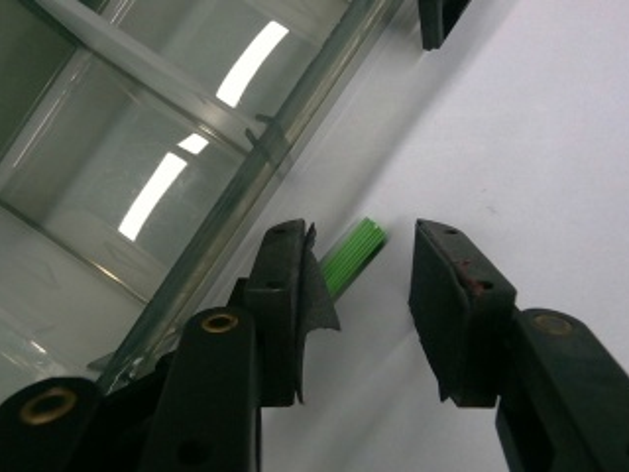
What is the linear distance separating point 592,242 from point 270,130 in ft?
0.297

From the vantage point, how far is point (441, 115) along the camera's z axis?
0.364ft

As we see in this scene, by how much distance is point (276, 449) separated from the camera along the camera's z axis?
110mm

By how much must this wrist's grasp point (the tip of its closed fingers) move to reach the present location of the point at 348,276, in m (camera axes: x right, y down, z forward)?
(-0.002, 0.003, -0.006)

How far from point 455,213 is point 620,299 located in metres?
0.048

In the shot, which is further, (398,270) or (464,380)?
(398,270)

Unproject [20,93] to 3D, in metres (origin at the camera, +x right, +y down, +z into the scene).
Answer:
(-0.075, -0.037, 0.110)

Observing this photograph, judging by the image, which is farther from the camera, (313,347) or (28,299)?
(313,347)

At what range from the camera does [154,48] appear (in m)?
0.112

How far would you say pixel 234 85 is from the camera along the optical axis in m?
0.111

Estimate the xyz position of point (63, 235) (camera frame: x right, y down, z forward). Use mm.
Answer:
(-65, 0, 112)

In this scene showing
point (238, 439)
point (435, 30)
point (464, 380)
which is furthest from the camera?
point (435, 30)

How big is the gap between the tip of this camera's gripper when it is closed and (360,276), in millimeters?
4

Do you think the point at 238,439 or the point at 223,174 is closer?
the point at 238,439

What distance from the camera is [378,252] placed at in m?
0.111

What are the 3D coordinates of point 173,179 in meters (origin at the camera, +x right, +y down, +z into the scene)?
(-0.036, -0.015, 0.111)

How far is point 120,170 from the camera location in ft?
0.365

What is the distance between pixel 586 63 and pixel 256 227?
9.7cm

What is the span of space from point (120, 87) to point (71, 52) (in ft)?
0.048

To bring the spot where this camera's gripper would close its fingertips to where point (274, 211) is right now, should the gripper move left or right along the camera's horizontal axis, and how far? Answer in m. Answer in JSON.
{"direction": "left", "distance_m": 0.021}

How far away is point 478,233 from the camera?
0.361 feet

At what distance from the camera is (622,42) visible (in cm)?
11.0

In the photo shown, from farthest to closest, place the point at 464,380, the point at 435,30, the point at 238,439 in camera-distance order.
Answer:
the point at 435,30, the point at 464,380, the point at 238,439

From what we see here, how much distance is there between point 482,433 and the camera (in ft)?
0.358

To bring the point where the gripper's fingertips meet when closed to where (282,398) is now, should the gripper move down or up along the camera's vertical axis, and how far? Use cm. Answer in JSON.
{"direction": "down", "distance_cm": 2.0}

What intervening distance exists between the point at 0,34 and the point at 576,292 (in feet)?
0.540

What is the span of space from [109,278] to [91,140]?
0.036 meters
